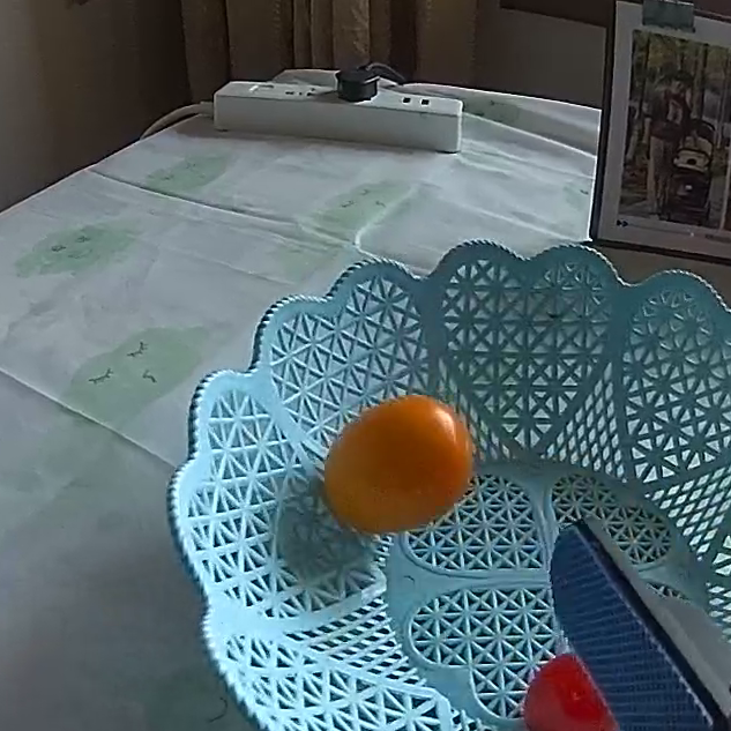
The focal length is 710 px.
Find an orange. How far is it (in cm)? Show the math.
Pixel: (400, 461)
Edges: (325, 464), (472, 464)
Apparent span = 472 - 325 = 147 px
Physical span ≈ 4.4 cm
Distance from the camera = focal length · physical span / apparent span = 710 · 4.4 / 147 = 21.3 cm
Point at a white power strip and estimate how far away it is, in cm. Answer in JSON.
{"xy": [426, 122], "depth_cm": 48.8}
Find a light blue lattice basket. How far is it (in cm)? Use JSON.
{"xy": [644, 409], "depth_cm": 23.2}
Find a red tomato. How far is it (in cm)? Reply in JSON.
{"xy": [567, 716], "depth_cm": 13.8}
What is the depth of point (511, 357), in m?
0.25
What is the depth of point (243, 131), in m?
0.53
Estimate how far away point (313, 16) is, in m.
0.76
